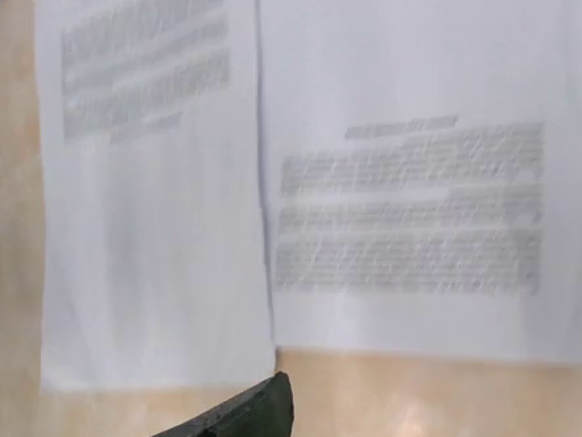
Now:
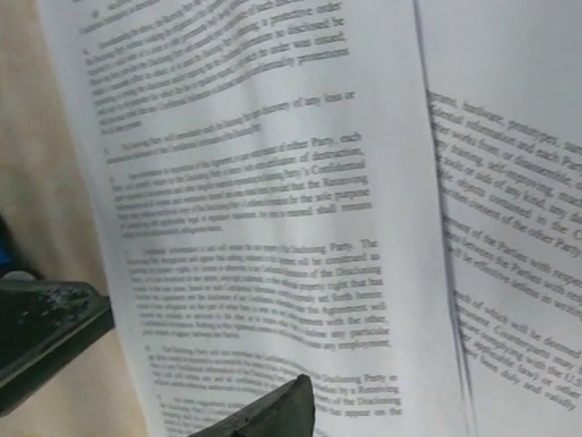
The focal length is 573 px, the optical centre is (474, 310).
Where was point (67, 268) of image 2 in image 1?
[4, 246]
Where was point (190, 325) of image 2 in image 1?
[96, 256]
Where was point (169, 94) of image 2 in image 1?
[108, 108]
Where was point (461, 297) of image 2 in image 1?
[265, 180]
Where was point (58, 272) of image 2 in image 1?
out of view
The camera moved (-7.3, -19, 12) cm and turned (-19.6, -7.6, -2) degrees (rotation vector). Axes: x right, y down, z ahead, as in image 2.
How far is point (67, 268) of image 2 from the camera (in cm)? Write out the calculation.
Same point in image 1: (4, 246)
Lens distortion: too large to triangulate
Estimated depth ~ 31.9 cm
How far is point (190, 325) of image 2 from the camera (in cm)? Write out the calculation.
Same point in image 1: (96, 256)
Lens distortion: small
Without the rotation = (96, 256) rotated by (19.6, 7.6, 2) degrees = (173, 43)
Disparity in y = 43 - 325 = -282 px
Pixels from centre = 43 - 310 = -267 px
Depth = (focal length * move down - pixels from centre * move ahead) / disparity = (573 * (-19) - (-267) * 12) / (-282) = (-10887 - (-3204)) / (-282) = -7683 / (-282) = 27.2 cm
